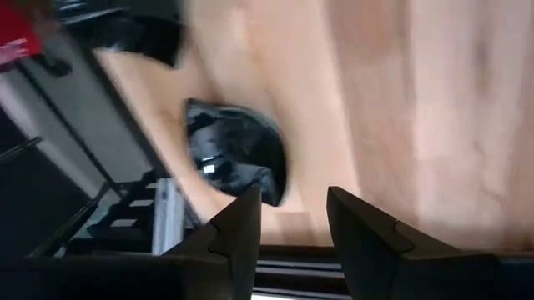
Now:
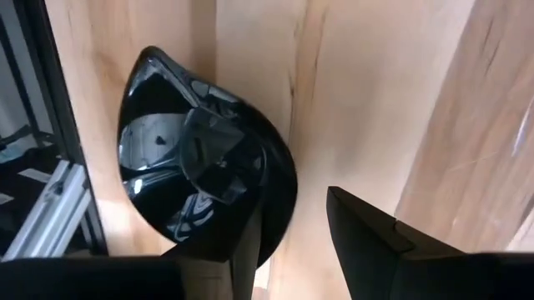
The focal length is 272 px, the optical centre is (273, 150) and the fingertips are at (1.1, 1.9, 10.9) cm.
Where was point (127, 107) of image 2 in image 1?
[188, 132]
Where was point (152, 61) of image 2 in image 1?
[192, 106]
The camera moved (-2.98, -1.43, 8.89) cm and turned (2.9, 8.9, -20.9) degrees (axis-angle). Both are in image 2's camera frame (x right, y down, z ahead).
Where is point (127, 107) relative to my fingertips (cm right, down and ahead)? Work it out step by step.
Same point in image 1: (188, 132)
Lens distortion: small, but the point shifts too little to triangulate reliably
Depth: about 10.3 cm
Right of the camera = (x - centre x) * depth / focal length = (127 - 273) * 10.3 / 272 = -5.5 cm
Down from the camera = (y - centre y) * depth / focal length = (107 - 150) * 10.3 / 272 = -1.6 cm
From the fingertips = (right, down, depth) - fingertips = (-5.5, -1.6, 10.3) - (1.1, 1.9, 10.9) = (-6.6, -3.5, -0.6) cm
Between the fingers? no
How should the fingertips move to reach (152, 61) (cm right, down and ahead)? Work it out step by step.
Same point in image 1: (192, 106)
Lens distortion: small
Without the rotation = (192, 106) rotated by (-2.9, -8.9, 20.9) degrees = (166, 83)
Disparity in y = 83 - 61 = 22 px
Pixels from centre = 83 - 150 = -67 px
Depth = (focal length * move down - pixels from centre * move ahead) / disparity = (272 * (-1.43) - (-67) * 8.89) / 22 = (-388.96 - (-595.63)) / 22 = 206.67 / 22 = 9.4 cm
Right of the camera = (x - centre x) * depth / focal length = (152 - 273) * 9.4 / 272 = -4.2 cm
Down from the camera = (y - centre y) * depth / focal length = (61 - 150) * 9.4 / 272 = -3.1 cm
From the fingertips = (right, down, depth) - fingertips = (-4.2, -3.1, 9.4) - (1.1, 1.9, 10.9) = (-5.3, -5.0, -1.5) cm
Between the fingers? no
